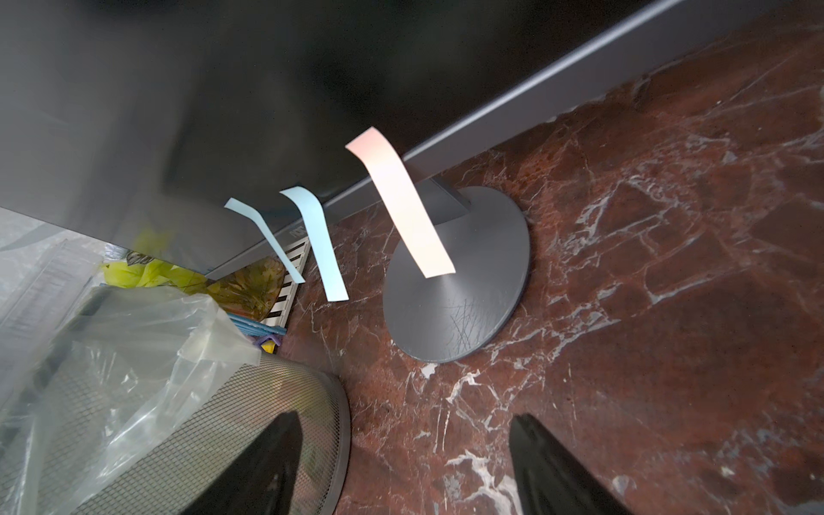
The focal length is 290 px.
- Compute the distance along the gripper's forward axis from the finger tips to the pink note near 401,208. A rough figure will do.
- approx. 0.07 metres
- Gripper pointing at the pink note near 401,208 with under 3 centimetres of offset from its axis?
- no
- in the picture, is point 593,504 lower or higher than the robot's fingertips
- lower
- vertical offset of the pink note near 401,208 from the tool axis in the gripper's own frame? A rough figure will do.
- up by 0.05 metres
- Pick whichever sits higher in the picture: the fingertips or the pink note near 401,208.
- the pink note near 401,208
